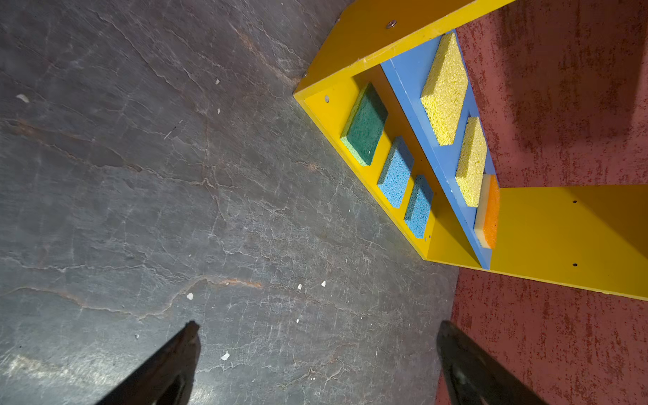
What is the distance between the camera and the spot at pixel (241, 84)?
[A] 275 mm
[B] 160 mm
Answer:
[A] 275 mm
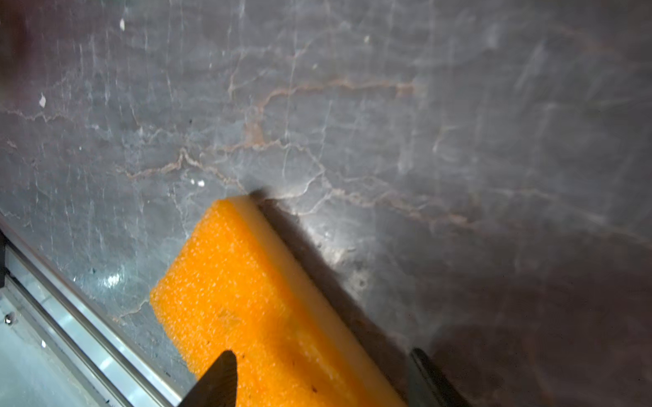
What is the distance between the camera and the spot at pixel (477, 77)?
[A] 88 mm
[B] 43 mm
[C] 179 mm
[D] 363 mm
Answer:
[A] 88 mm
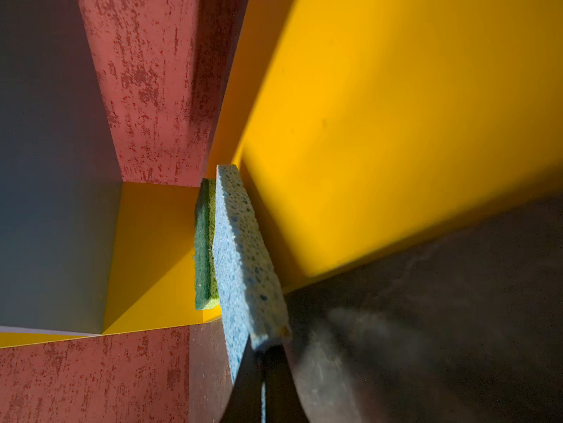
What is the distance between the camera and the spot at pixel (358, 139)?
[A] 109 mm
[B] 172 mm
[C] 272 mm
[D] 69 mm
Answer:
[D] 69 mm
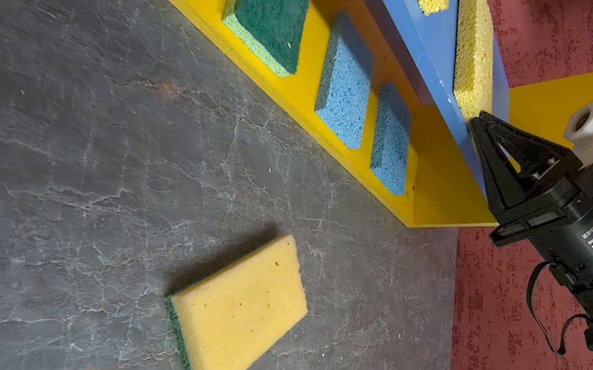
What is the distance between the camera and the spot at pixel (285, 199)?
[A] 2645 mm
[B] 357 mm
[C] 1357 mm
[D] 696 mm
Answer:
[B] 357 mm
